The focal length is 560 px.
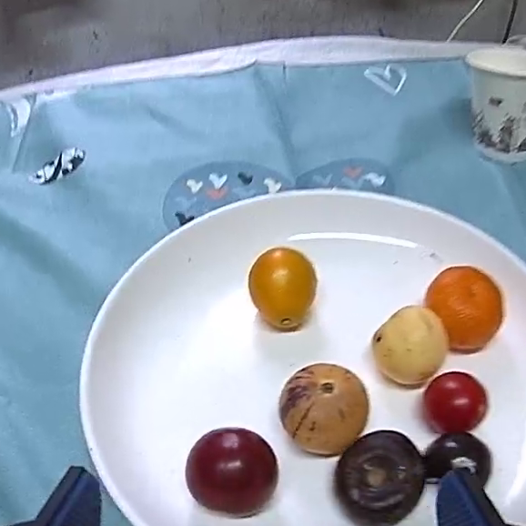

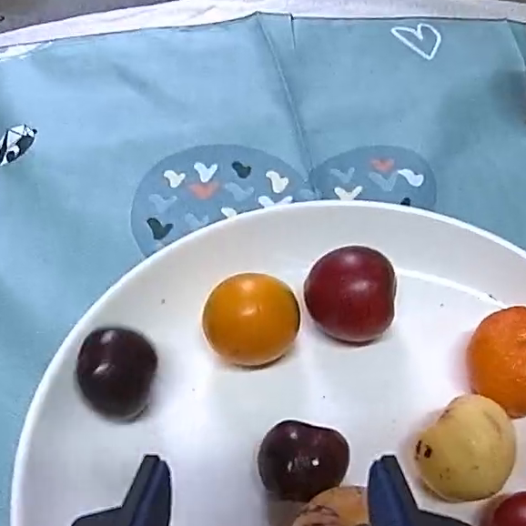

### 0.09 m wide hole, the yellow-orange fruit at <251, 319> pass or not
yes

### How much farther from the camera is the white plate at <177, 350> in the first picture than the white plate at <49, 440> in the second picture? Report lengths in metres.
0.11 m

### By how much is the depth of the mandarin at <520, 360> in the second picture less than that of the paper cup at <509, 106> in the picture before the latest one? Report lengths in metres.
0.18 m

